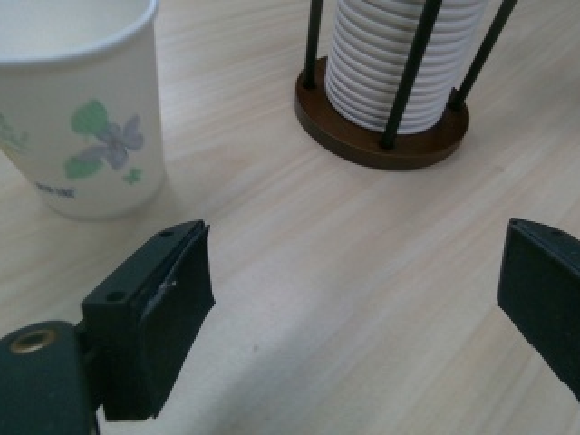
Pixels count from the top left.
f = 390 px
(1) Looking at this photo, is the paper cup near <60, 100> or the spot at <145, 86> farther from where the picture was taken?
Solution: spot at <145, 86>
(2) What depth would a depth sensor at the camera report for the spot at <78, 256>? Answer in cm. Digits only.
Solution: 16.5
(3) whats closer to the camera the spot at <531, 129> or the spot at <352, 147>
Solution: spot at <352, 147>
